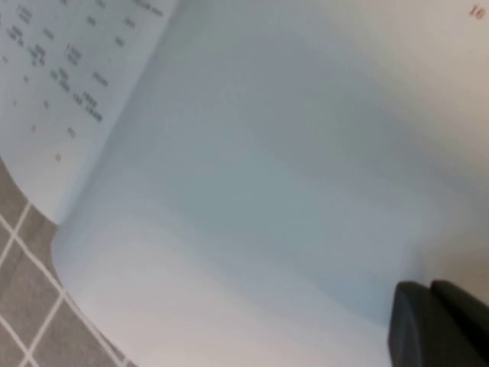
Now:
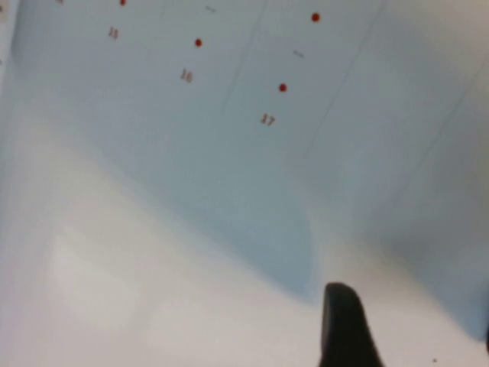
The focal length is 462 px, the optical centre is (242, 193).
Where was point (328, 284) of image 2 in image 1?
on the gripper
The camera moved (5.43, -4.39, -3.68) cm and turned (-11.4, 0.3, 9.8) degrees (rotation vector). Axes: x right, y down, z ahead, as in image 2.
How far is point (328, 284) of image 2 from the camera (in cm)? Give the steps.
Match in image 1: it moves with the camera, so can't triangulate
Depth ≈ 14.3 cm
